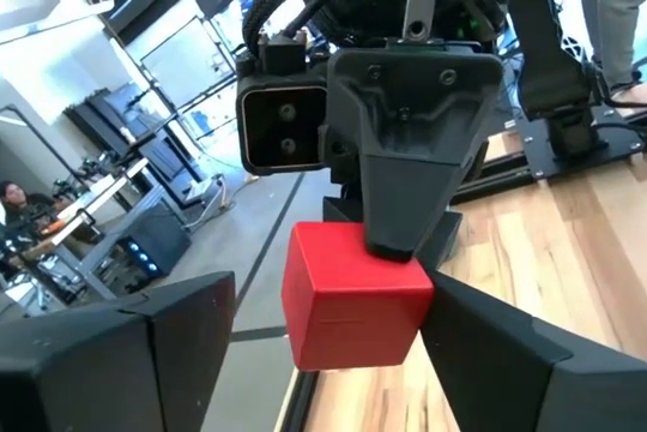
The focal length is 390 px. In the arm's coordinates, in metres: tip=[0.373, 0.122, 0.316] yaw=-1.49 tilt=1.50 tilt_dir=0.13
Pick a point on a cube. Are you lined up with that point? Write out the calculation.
Cube: at (354, 299)
Spot straight below the gripper: (321, 287)
Gap right in the image ≈ 0.010 m
Gap up in the image ≈ -0.018 m
Image right, in the arm's axes = (cos(yaw), sin(yaw)) = (cos(-1.49), sin(-1.49)) = (0.081, -0.997)
Image up, in the arm's axes = (-sin(yaw), cos(yaw)) = (0.997, 0.081)
Move = gap right · image right + gap up · image up = 0.010 · (0.081, -0.997) + (-0.018) · (0.997, 0.081) = (-0.017, -0.011) m
Target = tip + move = (0.373, 0.122) + (-0.017, -0.011) = (0.356, 0.111) m
Length of the move = √((-0.017)² + (-0.011)²) = 0.02025 m
Lined up (within 0.02 m)? 0.02025 ≥ 0.02, so no
